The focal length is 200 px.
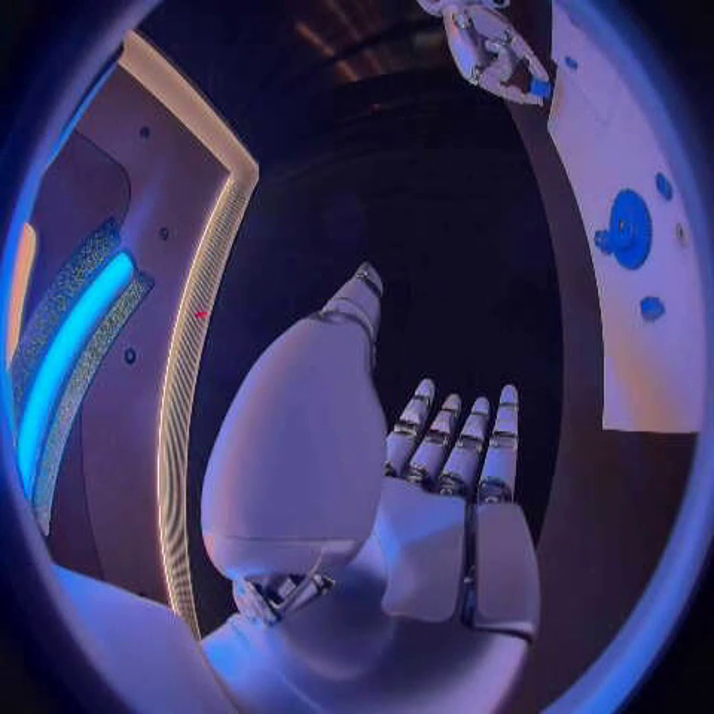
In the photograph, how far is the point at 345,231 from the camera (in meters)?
0.930

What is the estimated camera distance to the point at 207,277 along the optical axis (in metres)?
1.267

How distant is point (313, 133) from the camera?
4.382ft

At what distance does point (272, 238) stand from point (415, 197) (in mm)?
892

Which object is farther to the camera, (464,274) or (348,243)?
(348,243)

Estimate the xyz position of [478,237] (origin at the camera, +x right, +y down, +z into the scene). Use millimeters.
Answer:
(472, -382, 675)

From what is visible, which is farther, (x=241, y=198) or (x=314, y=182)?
(x=241, y=198)

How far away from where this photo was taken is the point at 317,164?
118.3 centimetres

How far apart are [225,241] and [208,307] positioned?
50.6cm

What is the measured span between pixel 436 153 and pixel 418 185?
23.3 centimetres

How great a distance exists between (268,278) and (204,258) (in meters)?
0.775

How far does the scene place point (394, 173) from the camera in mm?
899

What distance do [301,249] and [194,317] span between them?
0.927m

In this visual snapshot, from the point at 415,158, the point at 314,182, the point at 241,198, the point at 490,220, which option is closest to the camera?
the point at 490,220

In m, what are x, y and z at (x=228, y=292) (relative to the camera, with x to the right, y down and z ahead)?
(-0.911, -0.360, 1.210)

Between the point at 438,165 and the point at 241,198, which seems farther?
the point at 241,198

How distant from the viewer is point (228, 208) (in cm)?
143.0

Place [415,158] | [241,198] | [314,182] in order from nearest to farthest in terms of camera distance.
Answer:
[415,158] → [314,182] → [241,198]

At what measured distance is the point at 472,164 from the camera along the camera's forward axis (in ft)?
2.433

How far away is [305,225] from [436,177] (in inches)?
29.13

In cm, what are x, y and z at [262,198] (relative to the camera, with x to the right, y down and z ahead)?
(-79.9, -104.4, 136.6)

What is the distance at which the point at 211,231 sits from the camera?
1.311m

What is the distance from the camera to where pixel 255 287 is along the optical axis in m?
1.097
